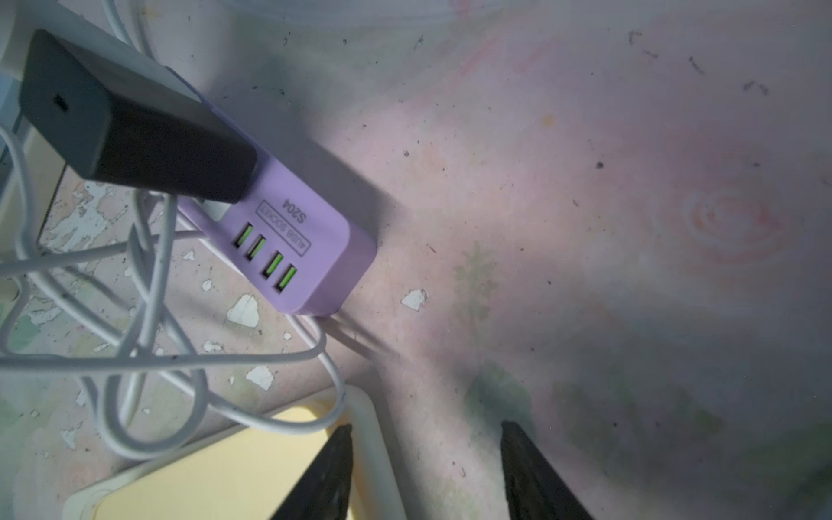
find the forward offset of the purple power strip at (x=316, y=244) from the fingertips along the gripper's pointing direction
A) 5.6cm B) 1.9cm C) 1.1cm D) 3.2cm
A) 5.6cm

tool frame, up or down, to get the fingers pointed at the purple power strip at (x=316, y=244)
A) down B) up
B) up

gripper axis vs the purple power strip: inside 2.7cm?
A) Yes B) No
B) No

